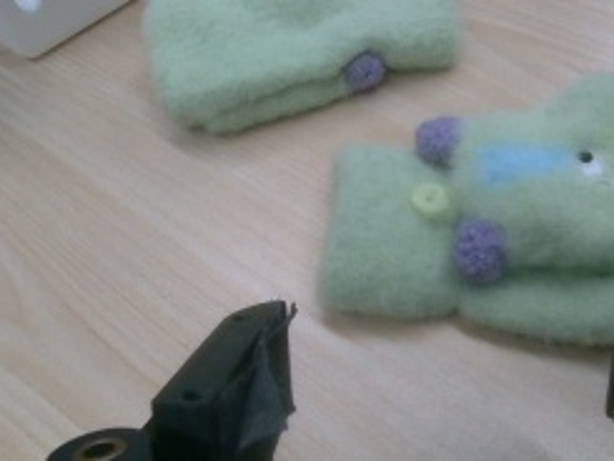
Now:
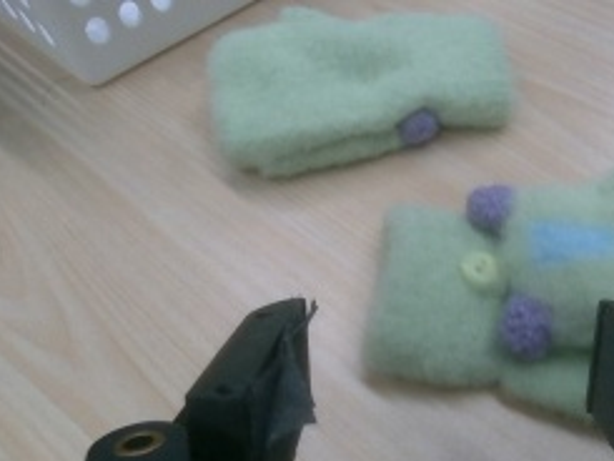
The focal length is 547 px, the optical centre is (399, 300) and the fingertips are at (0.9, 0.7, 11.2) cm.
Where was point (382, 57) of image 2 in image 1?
[322, 2]
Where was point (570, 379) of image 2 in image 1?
[527, 299]
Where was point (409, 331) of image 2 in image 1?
[362, 265]
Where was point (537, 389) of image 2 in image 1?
[495, 312]
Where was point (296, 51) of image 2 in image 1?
[234, 2]
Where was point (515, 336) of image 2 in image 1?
[467, 260]
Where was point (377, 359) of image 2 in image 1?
[331, 296]
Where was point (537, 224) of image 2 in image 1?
[484, 148]
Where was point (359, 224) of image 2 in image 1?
[310, 171]
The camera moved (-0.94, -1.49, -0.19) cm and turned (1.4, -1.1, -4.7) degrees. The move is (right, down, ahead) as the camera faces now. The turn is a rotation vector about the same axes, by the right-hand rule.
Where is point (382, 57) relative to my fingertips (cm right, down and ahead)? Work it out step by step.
Match in image 1: (322, 2)
Lens distortion: small
With the camera's turn undone = (322, 2) rotated by (-1.4, 1.1, 4.7) degrees = (357, 15)
Shift in y = 15 - 57 = -42 px
Pixels from centre = 15 - 300 = -285 px
Depth = (focal length * move down - pixels from centre * move ahead) / shift = (547 * (-1.49) - (-285) * (-0.19)) / (-42) = (-815.03 - 54.15) / (-42) = -869.18 / (-42) = 20.7 cm
Right of the camera = (x - centre x) * depth / focal length = (382 - 399) * 20.7 / 547 = -0.6 cm
Down from the camera = (y - centre y) * depth / focal length = (57 - 300) * 20.7 / 547 = -9.2 cm
From the fingertips = (right, down, depth) - fingertips = (-0.6, -9.2, 20.7) - (0.9, 0.7, 11.2) = (-1.5, -9.9, 9.5) cm
Would the fingertips close on that exact spot? no
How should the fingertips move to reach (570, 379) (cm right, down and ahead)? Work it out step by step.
Match in image 1: (527, 299)
Lens distortion: small
With the camera's turn undone = (527, 299) rotated by (-1.4, 1.1, 4.7) degrees = (537, 323)
Shift in y = 323 - 379 = -56 px
Pixels from centre = 323 - 300 = 23 px
Depth = (focal length * move down - pixels from centre * move ahead) / shift = (547 * (-1.49) - 23 * (-0.19)) / (-56) = (-815.03 - (-4.37)) / (-56) = -810.66 / (-56) = 14.5 cm
Right of the camera = (x - centre x) * depth / focal length = (570 - 399) * 14.5 / 547 = 4.5 cm
Down from the camera = (y - centre y) * depth / focal length = (379 - 300) * 14.5 / 547 = 2.1 cm
From the fingertips = (right, down, depth) - fingertips = (4.5, 2.1, 14.5) - (0.9, 0.7, 11.2) = (3.6, 1.4, 3.3) cm
Would the fingertips close on that exact spot? no
